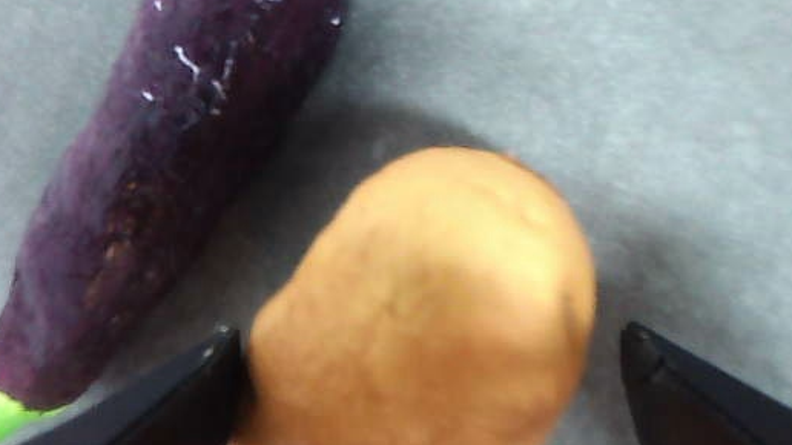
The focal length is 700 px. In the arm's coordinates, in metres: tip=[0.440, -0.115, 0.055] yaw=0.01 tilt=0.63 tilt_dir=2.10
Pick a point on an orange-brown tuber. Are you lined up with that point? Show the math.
Orange-brown tuber: at (413, 347)
Going straight down, the gripper lands at: (433, 349)
Gap right in the picture ~ 0.005 m, after correcting for the viewing angle (in raw pixels, the point is left of the landing spot)
Gap up in the picture ~ 0.001 m
Picture right, in the arm's axes = (cos(yaw), sin(yaw)) = (cos(0.01), sin(0.01)) = (1.000, 0.010)
Picture up, in the arm's axes = (-sin(yaw), cos(yaw)) = (-0.010, 1.000)
Move = gap right * picture right + gap up * picture up = 0.005 * (1.000, 0.010) + 0.001 * (-0.010, 1.000) = (0.005, 0.001) m
Goal = tip + move = (0.440, -0.115) + (0.005, 0.001) = (0.445, -0.114) m
Length of the move = sqrt(0.005**2 + 0.001**2) = 0.005 m
Lined up (within 0.02 m)? 0.005 < 0.02, so yes
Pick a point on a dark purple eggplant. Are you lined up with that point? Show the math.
Dark purple eggplant: at (178, 132)
Going straight down, the gripper lands at: (433, 349)
Gap right in the picture ~ -0.064 m
Gap up in the picture ~ 0.050 m
Picture right, in the arm's axes = (cos(yaw), sin(yaw)) = (cos(0.01), sin(0.01)) = (1.000, 0.010)
Picture up, in the arm's axes = (-sin(yaw), cos(yaw)) = (-0.010, 1.000)
Move = gap right * picture right + gap up * picture up = -0.064 * (1.000, 0.010) + 0.050 * (-0.010, 1.000) = (-0.065, 0.049) m
Goal = tip + move = (0.440, -0.115) + (-0.065, 0.049) = (0.375, -0.066) m
Length of the move = sqrt((-0.065)**2 + 0.049**2) = 0.081 m
Lined up (within 0.02 m)? 0.081 >= 0.02, so no
